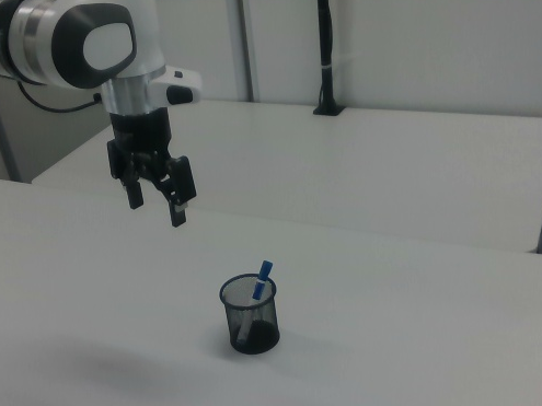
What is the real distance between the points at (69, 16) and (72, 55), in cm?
3.9
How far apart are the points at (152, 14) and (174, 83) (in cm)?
8.4
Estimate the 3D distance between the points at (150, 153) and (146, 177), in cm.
4.5
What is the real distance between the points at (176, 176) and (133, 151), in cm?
6.6
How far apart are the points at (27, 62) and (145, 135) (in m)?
0.173
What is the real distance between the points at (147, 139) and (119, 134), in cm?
3.7
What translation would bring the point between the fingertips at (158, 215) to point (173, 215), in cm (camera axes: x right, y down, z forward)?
2.6, 0.2, -4.6
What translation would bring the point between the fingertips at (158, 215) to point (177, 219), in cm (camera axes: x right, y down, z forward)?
3.2, 0.8, -4.3
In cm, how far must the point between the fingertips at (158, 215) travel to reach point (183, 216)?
5.5
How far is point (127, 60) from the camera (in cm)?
76.8
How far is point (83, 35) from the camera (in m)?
0.706
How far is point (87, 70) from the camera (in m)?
0.724
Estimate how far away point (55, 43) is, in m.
0.702
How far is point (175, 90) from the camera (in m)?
0.826
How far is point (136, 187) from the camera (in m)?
0.969
